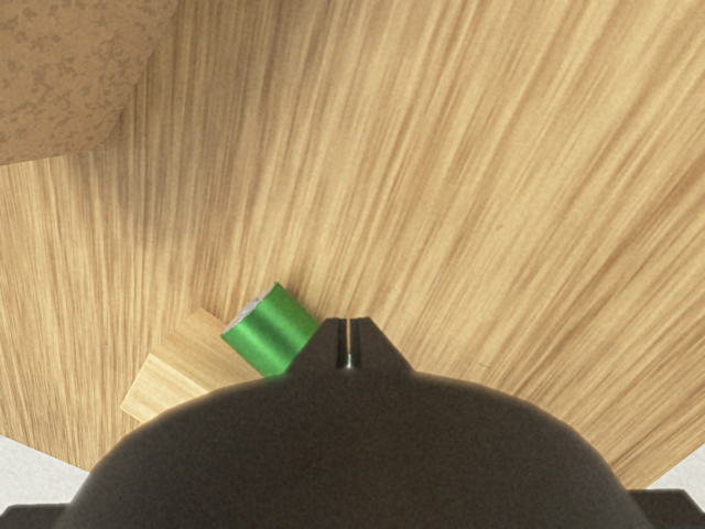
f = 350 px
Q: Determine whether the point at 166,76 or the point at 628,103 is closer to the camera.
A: The point at 628,103 is closest.
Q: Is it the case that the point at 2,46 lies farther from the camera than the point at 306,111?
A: Nope
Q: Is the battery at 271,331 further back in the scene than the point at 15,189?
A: Nope
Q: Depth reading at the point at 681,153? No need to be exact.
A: That's 11 centimetres.
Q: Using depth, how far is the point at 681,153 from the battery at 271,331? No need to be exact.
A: About 15 centimetres, straight-line.
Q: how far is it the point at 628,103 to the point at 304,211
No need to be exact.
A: Looks like 11 centimetres.
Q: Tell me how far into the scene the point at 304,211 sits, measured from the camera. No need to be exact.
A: 15 centimetres.
